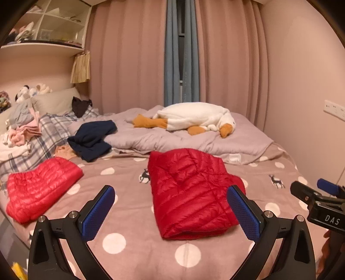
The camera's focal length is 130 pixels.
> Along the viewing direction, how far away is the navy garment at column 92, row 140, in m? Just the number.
0.717
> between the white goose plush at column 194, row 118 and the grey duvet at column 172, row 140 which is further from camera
white goose plush
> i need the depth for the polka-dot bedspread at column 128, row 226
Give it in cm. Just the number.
32.6
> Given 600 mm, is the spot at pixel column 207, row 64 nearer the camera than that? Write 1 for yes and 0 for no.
0
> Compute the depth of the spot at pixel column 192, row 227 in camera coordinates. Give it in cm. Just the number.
25.5
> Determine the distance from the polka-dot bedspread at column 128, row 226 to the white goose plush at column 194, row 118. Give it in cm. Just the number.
71.4
